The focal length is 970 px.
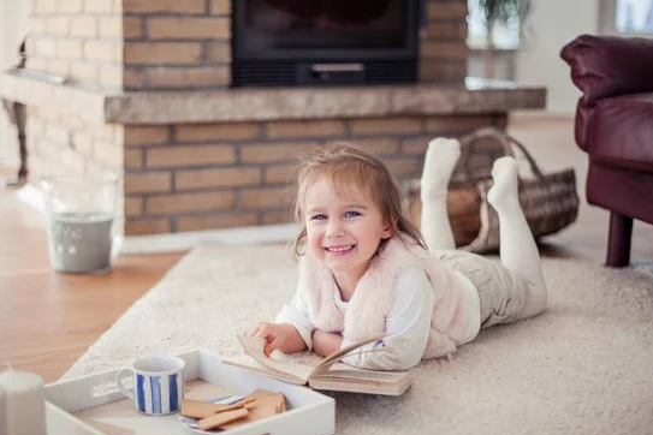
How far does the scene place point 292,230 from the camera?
3222 mm

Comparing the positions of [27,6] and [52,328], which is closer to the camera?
[52,328]

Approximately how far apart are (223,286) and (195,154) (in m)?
0.66

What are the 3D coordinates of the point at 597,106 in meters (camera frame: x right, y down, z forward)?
(0.72, -0.30, 2.58)

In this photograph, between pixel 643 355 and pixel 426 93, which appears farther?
pixel 426 93

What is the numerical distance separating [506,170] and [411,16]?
1345 millimetres

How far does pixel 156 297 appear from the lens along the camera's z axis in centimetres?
233

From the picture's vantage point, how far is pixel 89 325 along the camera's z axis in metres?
2.14

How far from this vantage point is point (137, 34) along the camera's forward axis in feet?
9.36

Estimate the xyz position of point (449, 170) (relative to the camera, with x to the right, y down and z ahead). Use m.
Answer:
(0.28, -0.11, 2.18)

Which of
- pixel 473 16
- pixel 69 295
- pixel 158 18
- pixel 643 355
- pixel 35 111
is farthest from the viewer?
pixel 473 16

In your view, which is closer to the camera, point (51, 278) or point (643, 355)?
point (643, 355)

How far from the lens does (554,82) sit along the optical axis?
7994mm

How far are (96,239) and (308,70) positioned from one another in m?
0.96

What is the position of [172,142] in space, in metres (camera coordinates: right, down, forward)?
(-0.47, -0.23, 2.94)

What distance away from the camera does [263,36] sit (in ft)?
10.2

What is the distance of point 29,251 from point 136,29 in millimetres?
734

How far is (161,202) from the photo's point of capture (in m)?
2.96

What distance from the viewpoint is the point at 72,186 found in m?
2.71

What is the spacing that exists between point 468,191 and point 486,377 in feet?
3.93

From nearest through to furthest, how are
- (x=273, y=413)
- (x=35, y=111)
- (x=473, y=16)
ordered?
(x=273, y=413), (x=35, y=111), (x=473, y=16)

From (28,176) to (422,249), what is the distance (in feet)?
8.69

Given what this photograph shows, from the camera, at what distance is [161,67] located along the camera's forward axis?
2.90 m
